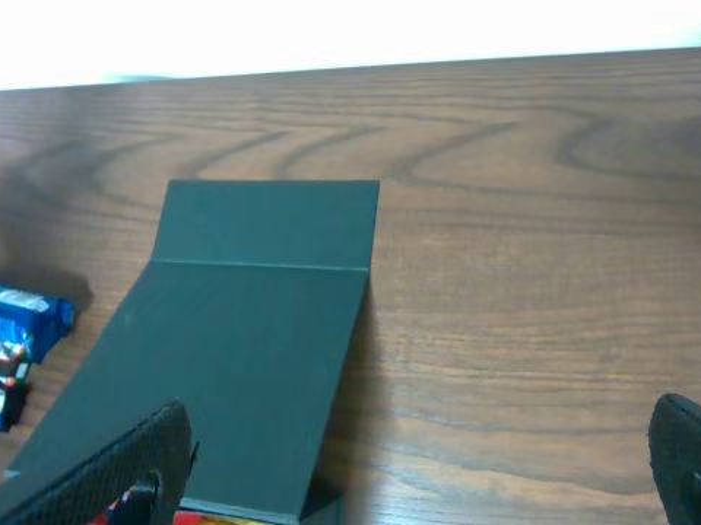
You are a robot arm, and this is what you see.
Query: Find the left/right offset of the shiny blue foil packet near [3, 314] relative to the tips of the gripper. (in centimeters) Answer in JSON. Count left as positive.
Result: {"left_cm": 33.1}
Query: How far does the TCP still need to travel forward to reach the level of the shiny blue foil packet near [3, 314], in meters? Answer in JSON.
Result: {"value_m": 0.250}
